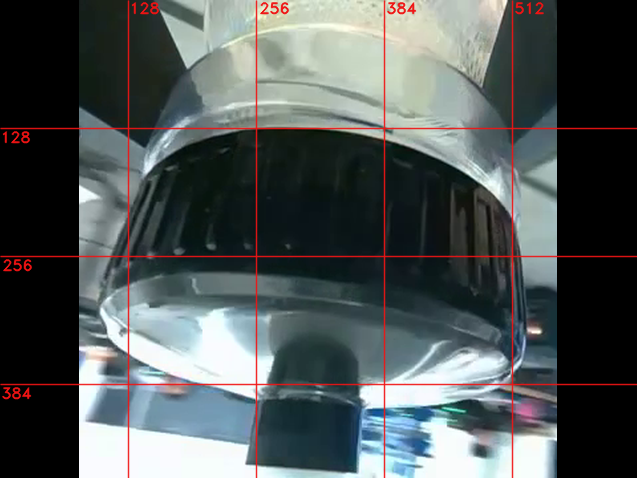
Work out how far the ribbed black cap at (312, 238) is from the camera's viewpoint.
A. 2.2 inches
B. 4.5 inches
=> A. 2.2 inches
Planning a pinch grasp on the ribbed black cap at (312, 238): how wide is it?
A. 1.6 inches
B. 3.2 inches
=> A. 1.6 inches
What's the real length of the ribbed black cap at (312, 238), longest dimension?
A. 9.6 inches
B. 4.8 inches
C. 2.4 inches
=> C. 2.4 inches
